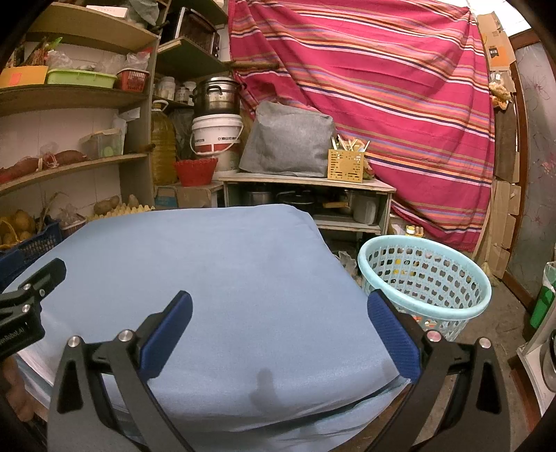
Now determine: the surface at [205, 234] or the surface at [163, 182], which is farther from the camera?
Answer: the surface at [163, 182]
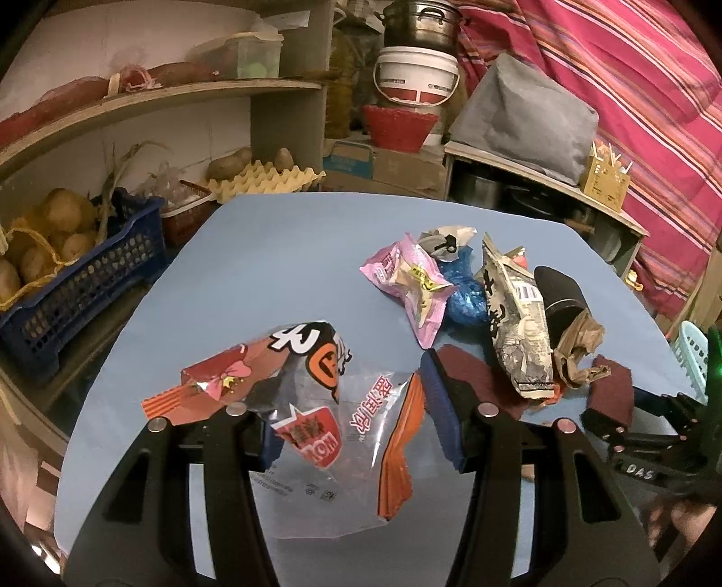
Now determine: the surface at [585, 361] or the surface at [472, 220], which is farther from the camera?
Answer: the surface at [472, 220]
